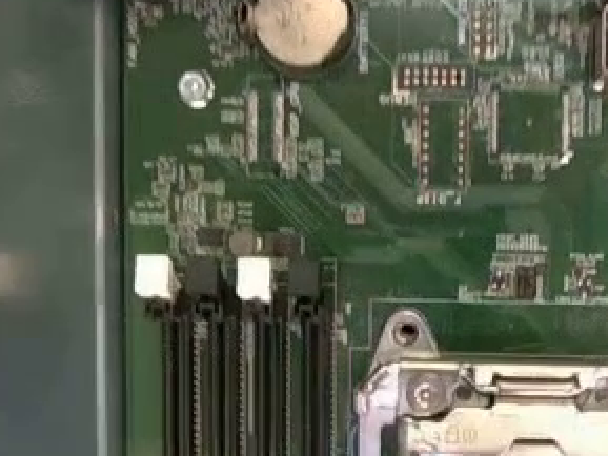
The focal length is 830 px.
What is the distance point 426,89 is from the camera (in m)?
0.182

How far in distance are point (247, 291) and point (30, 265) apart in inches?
1.57

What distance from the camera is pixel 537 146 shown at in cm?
17.7

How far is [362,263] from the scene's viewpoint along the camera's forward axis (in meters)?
0.185

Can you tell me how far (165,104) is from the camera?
193mm

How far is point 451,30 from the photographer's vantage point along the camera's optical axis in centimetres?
18.1

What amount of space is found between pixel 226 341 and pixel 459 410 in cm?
5.3

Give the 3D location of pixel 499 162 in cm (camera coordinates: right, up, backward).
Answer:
(4.3, 1.4, -17.9)

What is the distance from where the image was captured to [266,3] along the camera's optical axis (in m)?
0.183

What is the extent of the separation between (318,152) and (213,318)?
0.140ft

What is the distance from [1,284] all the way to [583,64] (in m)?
0.123

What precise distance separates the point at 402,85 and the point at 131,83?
6.0 cm

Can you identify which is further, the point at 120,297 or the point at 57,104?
the point at 120,297

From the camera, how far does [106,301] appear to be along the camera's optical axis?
19.0 centimetres

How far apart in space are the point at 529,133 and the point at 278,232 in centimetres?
5.9

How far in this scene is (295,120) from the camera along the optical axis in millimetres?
187

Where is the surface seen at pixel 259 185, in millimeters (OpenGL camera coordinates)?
(-9, 9, -189)

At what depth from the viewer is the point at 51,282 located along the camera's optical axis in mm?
171

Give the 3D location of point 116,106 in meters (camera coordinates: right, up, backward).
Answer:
(-0.040, 0.027, -0.195)
